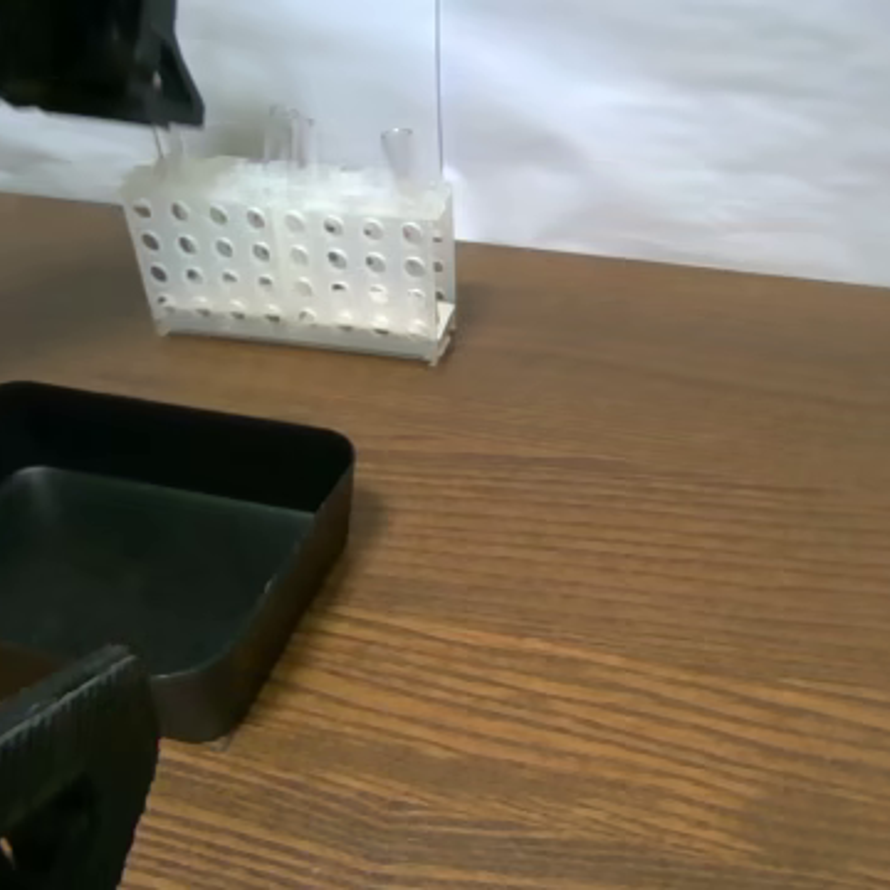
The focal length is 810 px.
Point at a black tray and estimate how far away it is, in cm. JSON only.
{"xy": [70, 520], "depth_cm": 34.9}
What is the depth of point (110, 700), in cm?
8.9
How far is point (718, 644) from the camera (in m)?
0.310
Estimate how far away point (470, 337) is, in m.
0.500
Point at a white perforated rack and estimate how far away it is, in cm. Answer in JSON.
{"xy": [295, 250], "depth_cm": 43.7}
